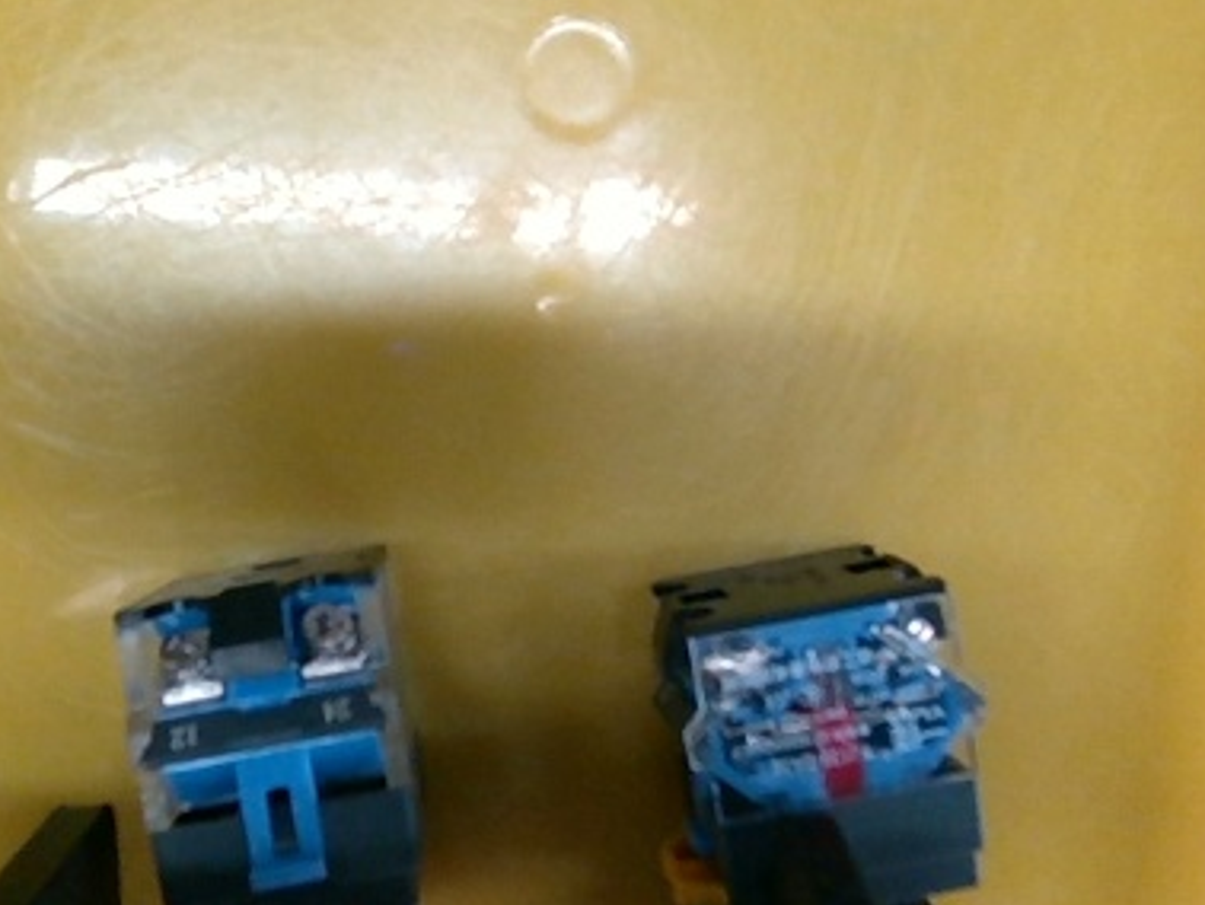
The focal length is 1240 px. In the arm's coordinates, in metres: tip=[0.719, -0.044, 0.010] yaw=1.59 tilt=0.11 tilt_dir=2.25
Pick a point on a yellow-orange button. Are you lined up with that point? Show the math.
Yellow-orange button: pixel (278, 753)
Going straight down, the gripper lands at: (453, 826)
Gap right in the picture ≈ -0.021 m
Gap up in the picture ≈ 0.022 m
Picture right, in the arm's axes = (cos(yaw), sin(yaw)) = (cos(1.59), sin(1.59)) = (-0.019, 1.000)
Picture up, in the arm's axes = (-sin(yaw), cos(yaw)) = (-1.000, -0.019)
Move = gap right * picture right + gap up * picture up = -0.021 * (-0.019, 1.000) + 0.022 * (-1.000, -0.019) = (-0.022, -0.021) m
Target = tip + move = (0.719, -0.044) + (-0.022, -0.021) = (0.697, -0.065) m
Length of the move = sqrt((-0.022)^2 + (-0.021)^2) = 0.030 m
Lined up (within 0.02 m)? 0.030 >= 0.02, so no
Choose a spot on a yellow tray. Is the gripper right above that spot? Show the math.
Yellow tray: pixel (562, 84)
Going straight down, the gripper lands at: (453, 826)
Gap right in the picture ≈ 0.016 m
Gap up in the picture ≈ 0.103 m
Picture right, in the arm's axes = (cos(yaw), sin(yaw)) = (cos(1.59), sin(1.59)) = (-0.019, 1.000)
Picture up, in the arm's axes = (-sin(yaw), cos(yaw)) = (-1.000, -0.019)
Move = gap right * picture right + gap up * picture up = 0.016 * (-0.019, 1.000) + 0.103 * (-1.000, -0.019) = (-0.103, 0.014) m
Target = tip + move = (0.719, -0.044) + (-0.103, 0.014) = (0.616, -0.030) m
Length of the move = sqrt((-0.103)^2 + 0.014^2) = 0.104 m
Lined up (within 0.02 m)? 0.104 >= 0.02, so no
